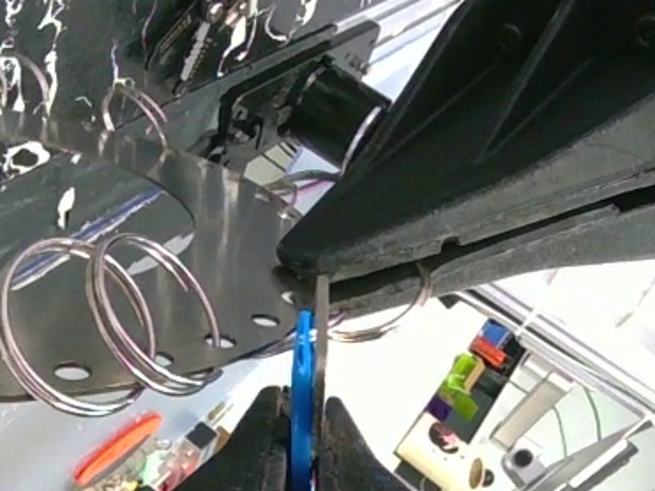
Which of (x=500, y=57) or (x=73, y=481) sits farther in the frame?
(x=73, y=481)

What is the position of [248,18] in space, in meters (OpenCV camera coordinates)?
(-0.046, -0.130, 0.454)

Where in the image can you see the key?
(304, 354)

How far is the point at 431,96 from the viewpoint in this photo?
16.0cm

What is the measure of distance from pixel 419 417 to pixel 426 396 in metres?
0.096

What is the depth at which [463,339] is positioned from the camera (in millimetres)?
3415

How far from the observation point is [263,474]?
0.096 m

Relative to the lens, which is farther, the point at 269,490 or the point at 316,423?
the point at 316,423

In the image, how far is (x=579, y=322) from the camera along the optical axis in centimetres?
82.4

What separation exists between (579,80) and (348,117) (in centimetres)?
40.1

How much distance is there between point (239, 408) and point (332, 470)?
94.9cm

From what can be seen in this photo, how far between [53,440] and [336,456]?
507mm

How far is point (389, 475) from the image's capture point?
9.6 cm

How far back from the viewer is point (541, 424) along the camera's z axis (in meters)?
0.963

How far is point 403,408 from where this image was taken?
3.207m

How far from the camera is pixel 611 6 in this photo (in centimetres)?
15.2

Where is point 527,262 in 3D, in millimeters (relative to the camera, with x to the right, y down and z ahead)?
(35, 3, 137)

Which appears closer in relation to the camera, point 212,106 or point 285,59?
point 212,106
